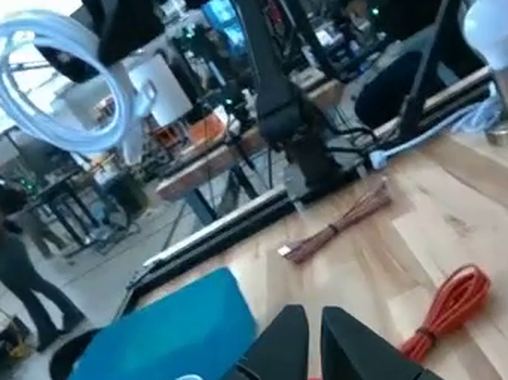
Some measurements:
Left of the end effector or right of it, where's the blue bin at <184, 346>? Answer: Left.
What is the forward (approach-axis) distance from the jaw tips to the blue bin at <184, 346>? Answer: 27.0 centimeters.
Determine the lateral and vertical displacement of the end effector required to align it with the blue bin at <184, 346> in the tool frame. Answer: Left 9.0 centimeters, down 16.5 centimeters.
